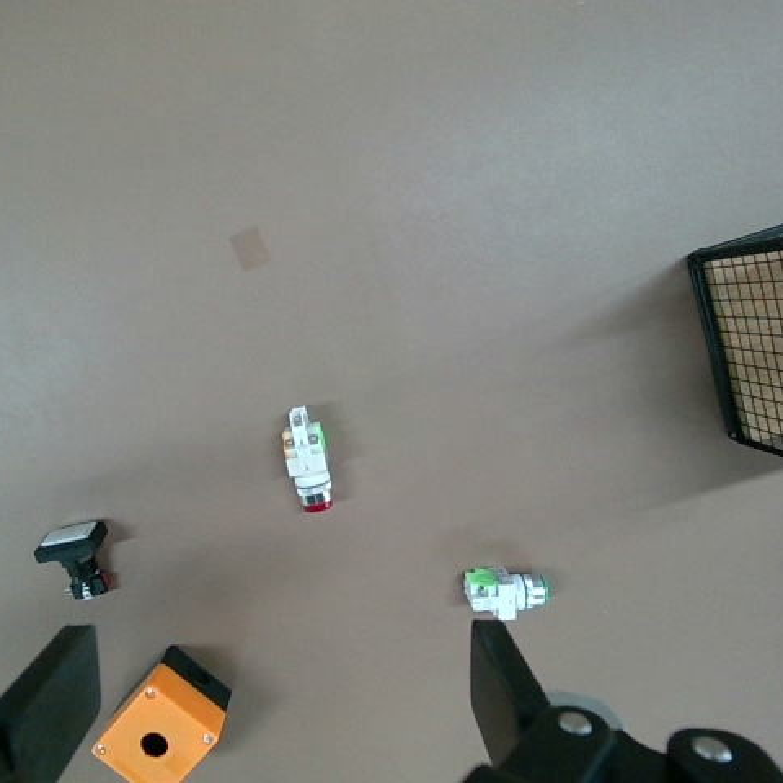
Prompt: If the aim is to nudge the black button seen at (75, 553) so it ends up nearer the red button seen at (309, 464), should the gripper contact the black button seen at (75, 553) on its left or right side from the camera's perspective?
Response: left

Prompt: To crop this photo so the black button seen at (75, 553) stays in but the white-and-green button seen at (508, 588) is cut off, which side should I trim from, right or left?
Response: right

Prompt: If the photo is revealed on screen with a downward wipe, which of the white-and-green button seen at (508, 588) or the red button seen at (309, 464) shows up first?
Response: the red button

Prompt: If columns are counted from the image's right edge, is the white-and-green button seen at (508, 588)'s column number minus the red button seen at (309, 464)'s positive or negative?
Response: negative

